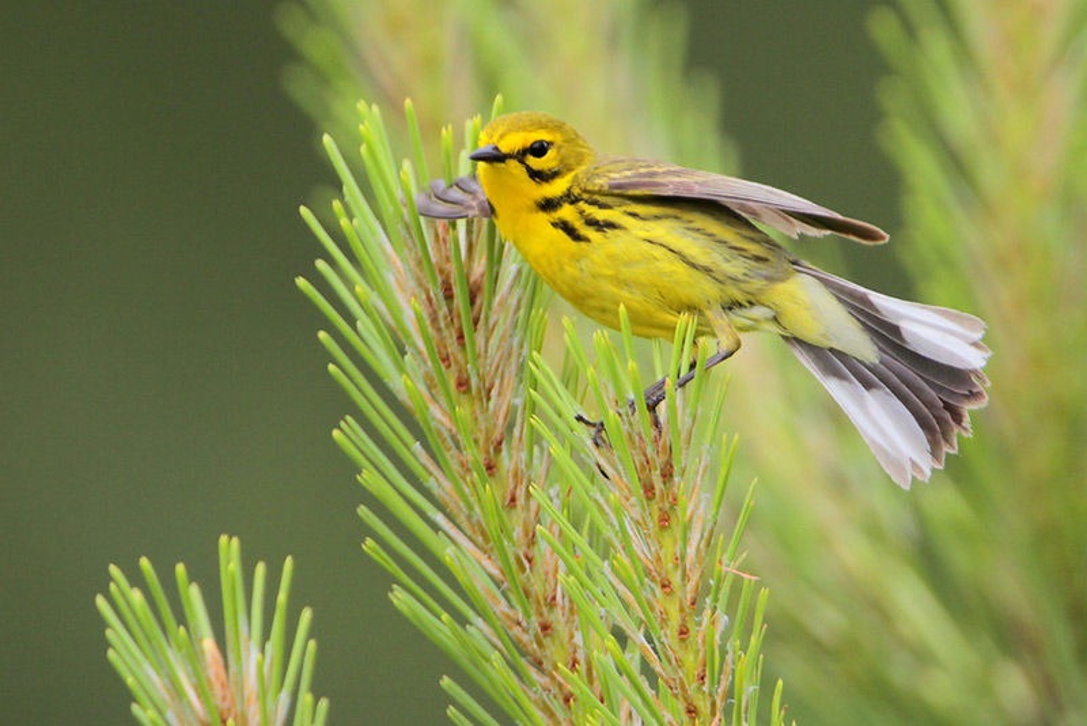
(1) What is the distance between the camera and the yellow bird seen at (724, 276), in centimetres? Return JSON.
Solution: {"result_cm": 33.8}
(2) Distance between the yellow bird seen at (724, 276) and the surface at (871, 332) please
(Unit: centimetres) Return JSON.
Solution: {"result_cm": 3.2}
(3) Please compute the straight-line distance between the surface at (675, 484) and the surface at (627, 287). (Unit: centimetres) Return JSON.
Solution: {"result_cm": 9.5}
